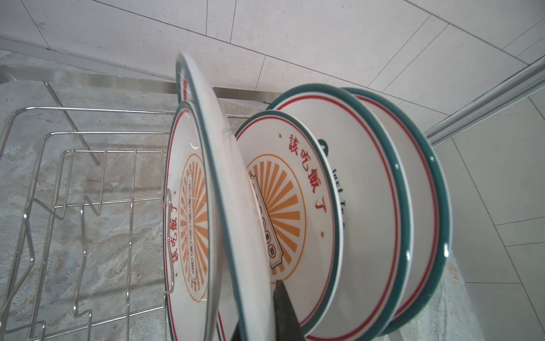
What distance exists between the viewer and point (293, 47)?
0.312m

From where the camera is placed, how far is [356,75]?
0.358 meters

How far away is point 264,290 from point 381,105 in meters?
0.133

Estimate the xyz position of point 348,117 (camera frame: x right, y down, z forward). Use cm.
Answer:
(5.5, -3.9, 12.0)

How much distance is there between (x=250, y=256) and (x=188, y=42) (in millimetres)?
353

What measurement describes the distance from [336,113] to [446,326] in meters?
0.412

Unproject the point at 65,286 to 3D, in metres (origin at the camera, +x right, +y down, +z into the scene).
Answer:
(-0.202, 0.097, 0.195)

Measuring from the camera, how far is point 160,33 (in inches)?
11.49

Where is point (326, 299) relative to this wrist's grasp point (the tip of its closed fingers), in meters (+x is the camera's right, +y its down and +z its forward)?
(0.039, 0.014, 0.020)

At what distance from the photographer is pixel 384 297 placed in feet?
0.339

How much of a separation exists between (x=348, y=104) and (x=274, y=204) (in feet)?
0.279

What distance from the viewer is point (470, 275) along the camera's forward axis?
15.95 inches

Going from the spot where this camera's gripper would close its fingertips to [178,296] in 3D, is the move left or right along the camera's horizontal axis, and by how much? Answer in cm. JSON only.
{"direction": "left", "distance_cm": 7.9}

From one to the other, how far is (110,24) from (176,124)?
0.816ft

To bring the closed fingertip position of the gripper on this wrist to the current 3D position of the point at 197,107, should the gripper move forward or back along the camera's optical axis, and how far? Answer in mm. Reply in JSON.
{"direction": "back", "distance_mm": 20}

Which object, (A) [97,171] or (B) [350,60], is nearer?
(A) [97,171]

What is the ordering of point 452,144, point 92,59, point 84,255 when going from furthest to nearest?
point 452,144, point 92,59, point 84,255

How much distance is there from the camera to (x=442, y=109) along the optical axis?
43.0cm

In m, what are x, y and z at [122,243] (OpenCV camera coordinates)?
(-0.163, 0.065, 0.223)

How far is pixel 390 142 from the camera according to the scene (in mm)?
104

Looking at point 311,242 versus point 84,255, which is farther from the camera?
point 84,255

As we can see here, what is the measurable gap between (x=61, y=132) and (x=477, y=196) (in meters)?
0.745

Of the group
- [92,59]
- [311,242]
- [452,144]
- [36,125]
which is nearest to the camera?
[311,242]

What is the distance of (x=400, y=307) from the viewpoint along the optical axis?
0.111 m

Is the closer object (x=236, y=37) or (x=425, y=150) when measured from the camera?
(x=425, y=150)

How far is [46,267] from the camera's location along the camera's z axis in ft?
0.642

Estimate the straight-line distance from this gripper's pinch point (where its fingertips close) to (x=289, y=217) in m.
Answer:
0.061
